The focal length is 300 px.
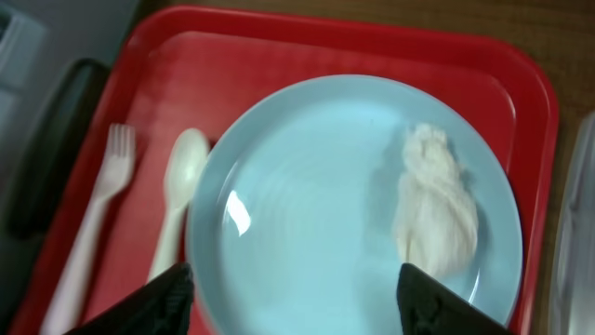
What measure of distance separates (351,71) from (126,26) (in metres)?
0.195

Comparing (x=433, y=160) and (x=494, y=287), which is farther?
(x=433, y=160)

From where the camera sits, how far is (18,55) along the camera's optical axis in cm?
19.6

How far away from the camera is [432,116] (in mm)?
178

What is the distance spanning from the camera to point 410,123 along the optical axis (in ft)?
0.606

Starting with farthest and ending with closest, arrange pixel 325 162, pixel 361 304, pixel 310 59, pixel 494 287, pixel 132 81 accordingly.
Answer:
pixel 132 81
pixel 310 59
pixel 325 162
pixel 361 304
pixel 494 287

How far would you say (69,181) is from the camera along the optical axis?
8.66 inches

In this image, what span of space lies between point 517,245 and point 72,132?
307mm

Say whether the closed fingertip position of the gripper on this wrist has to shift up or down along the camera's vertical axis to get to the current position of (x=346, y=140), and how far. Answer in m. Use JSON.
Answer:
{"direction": "up", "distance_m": 0.052}

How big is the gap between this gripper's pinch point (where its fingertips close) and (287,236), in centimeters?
9.8

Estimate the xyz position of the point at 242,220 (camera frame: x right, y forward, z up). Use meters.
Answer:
(-0.035, 0.199, -0.035)

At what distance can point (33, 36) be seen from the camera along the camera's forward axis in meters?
0.200

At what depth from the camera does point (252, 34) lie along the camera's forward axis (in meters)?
0.230

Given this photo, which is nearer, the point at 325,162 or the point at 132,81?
the point at 325,162

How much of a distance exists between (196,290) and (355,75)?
163 millimetres

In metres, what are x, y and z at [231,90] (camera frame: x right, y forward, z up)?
(-0.047, 0.226, 0.057)

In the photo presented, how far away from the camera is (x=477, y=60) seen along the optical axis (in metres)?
0.189

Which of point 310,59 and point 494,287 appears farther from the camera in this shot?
point 310,59

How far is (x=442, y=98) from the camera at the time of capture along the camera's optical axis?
193mm

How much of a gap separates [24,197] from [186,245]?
0.437 ft

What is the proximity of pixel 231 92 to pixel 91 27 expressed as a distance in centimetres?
12.1

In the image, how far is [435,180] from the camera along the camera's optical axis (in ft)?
0.569

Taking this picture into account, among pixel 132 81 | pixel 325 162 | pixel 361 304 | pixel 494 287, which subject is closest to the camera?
pixel 494 287

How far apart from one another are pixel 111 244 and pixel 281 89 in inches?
6.48

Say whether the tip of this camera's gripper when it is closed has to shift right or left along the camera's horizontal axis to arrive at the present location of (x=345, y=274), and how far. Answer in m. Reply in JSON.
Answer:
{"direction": "right", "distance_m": 0.031}

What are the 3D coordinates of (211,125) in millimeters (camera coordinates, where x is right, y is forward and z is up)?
(-61, 223, 30)

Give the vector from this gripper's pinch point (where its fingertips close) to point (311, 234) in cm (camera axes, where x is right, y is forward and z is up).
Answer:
(1.1, 9.5, -0.8)
